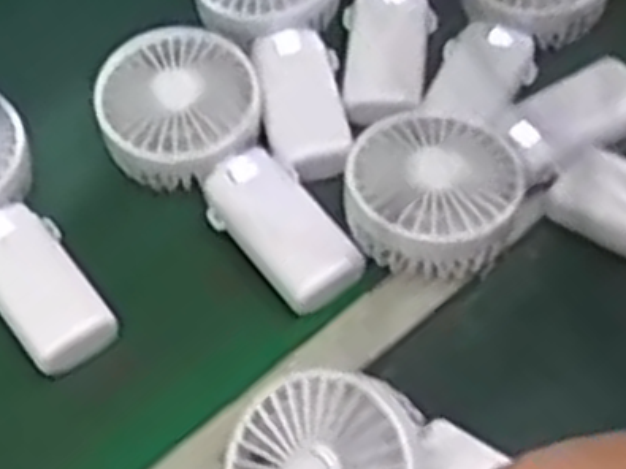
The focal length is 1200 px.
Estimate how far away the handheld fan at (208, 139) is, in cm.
64.7
